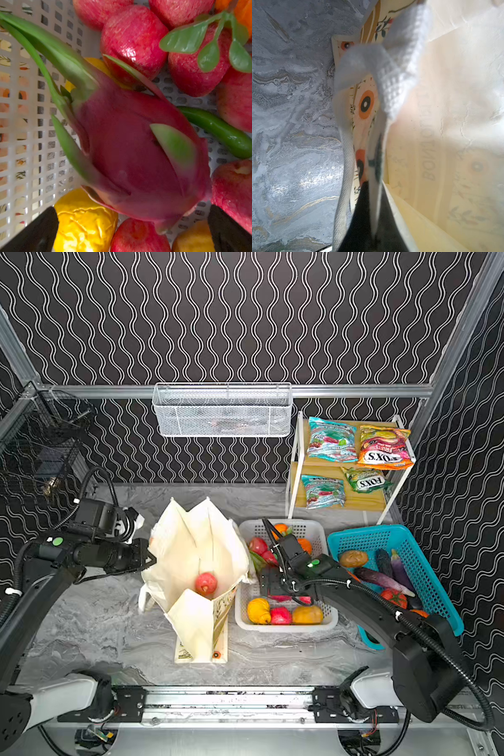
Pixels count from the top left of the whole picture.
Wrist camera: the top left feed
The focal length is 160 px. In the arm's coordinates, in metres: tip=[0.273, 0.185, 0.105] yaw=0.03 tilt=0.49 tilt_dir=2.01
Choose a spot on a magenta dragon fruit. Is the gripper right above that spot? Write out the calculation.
Magenta dragon fruit: pixel (130, 160)
Going straight down, the gripper lands at: (133, 211)
Error right in the picture ≈ -0.001 m
Error up in the picture ≈ 0.031 m
Picture right, in the arm's axes = (cos(yaw), sin(yaw)) = (cos(0.03), sin(0.03)) = (1.000, 0.030)
Picture up, in the arm's axes = (-sin(yaw), cos(yaw)) = (-0.030, 1.000)
Move = error right × picture right + error up × picture up = -0.001 × (1.000, 0.030) + 0.031 × (-0.030, 1.000) = (-0.002, 0.031) m
Target = tip + move = (0.273, 0.185) + (-0.002, 0.031) = (0.271, 0.216) m
Length of the move = √((-0.002)² + 0.031²) = 0.031 m
Lined up (within 0.02 m)? 0.031 ≥ 0.02, so no
